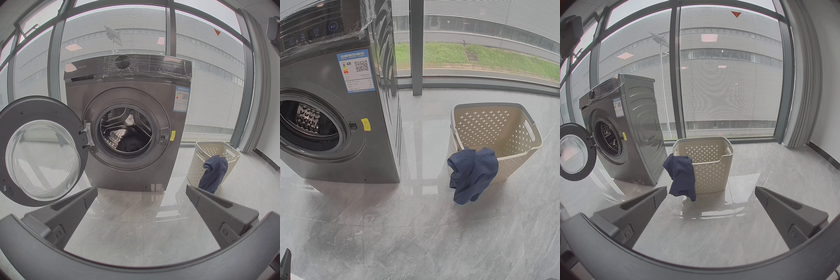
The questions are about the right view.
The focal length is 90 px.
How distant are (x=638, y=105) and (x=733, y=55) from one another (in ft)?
3.807

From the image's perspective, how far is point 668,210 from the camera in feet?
1.788

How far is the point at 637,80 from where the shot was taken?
19.58 inches

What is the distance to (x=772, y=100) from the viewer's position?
105.4cm

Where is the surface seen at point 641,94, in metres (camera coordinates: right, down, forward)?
(-0.415, -0.316, 0.569)

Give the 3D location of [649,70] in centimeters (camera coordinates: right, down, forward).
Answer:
(-64.5, -85.0, 92.5)

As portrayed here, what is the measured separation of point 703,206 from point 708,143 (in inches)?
18.28

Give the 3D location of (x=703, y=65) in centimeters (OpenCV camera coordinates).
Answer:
(3.2, -88.0, 93.6)

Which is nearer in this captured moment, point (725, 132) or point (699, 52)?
point (699, 52)

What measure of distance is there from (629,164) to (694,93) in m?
1.013

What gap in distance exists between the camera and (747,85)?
39.68 inches

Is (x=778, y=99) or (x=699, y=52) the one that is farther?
(x=778, y=99)

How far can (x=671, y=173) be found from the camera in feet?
1.587

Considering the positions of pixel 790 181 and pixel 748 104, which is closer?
pixel 790 181

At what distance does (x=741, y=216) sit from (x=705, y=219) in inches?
9.19

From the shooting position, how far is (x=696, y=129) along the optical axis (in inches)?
52.07

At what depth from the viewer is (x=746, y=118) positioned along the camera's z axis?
1209mm

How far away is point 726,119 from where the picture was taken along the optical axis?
1235mm

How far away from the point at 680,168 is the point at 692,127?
0.900 meters

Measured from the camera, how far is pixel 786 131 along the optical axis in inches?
41.52

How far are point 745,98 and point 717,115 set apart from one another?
1.429ft
